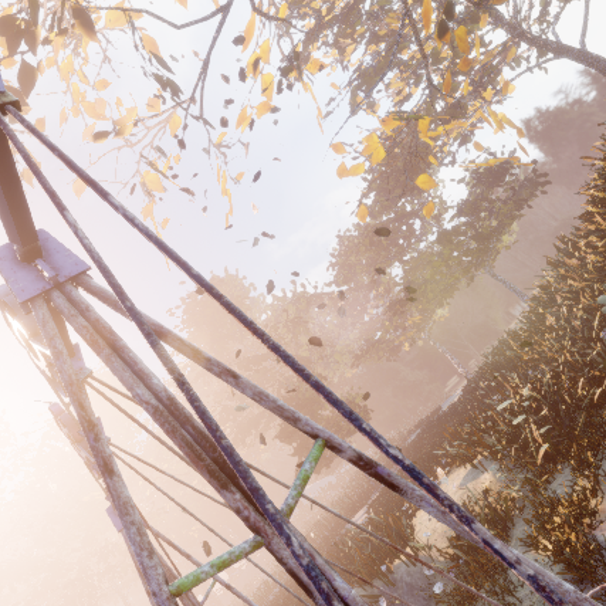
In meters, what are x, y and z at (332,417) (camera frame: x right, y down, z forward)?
(2.05, 8.88, 34.52)

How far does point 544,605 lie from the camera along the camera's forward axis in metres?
7.57

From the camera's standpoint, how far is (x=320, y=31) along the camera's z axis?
37.4 m

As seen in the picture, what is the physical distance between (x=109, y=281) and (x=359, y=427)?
0.77 metres

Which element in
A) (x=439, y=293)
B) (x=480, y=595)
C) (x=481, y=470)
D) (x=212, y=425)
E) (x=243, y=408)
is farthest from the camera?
(x=439, y=293)

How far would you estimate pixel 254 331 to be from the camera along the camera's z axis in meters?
1.21

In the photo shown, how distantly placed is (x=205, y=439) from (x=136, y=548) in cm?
54

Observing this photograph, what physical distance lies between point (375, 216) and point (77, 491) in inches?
1834

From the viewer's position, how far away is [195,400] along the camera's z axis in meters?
1.03

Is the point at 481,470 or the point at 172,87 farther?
the point at 481,470

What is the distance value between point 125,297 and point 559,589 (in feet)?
7.45

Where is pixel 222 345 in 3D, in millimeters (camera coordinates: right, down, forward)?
(-9064, 4761, 48458)

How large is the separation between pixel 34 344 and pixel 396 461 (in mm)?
3430

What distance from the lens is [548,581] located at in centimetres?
210

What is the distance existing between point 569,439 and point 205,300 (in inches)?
1686

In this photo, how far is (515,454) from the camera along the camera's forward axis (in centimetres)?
1272

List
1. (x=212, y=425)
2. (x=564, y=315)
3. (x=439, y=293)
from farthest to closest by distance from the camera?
(x=439, y=293), (x=564, y=315), (x=212, y=425)

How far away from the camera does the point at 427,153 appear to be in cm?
3431

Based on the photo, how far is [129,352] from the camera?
7.40 feet

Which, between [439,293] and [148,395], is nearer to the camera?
[148,395]

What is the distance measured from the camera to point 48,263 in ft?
8.02

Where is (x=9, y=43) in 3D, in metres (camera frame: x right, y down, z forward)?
(-9.04, -7.90, 13.55)

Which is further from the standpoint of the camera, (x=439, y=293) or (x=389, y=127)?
(x=439, y=293)
